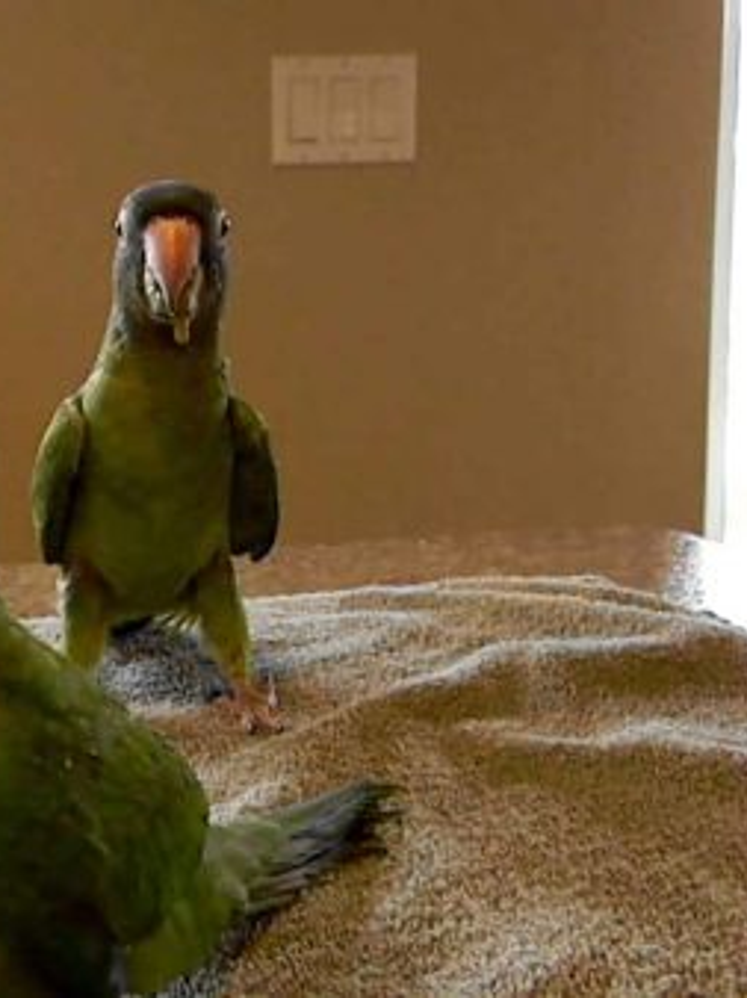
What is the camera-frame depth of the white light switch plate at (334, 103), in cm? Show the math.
Edge pixels: (269, 109), (417, 109)
Real span across the view ≈ 15.2 cm
Apparent span = 417 - 269 = 148 px
Focal length ≈ 1440 px
Distance from the camera = focal length * real span / apparent span = 1440 * 15.2 / 148 = 147.9 cm
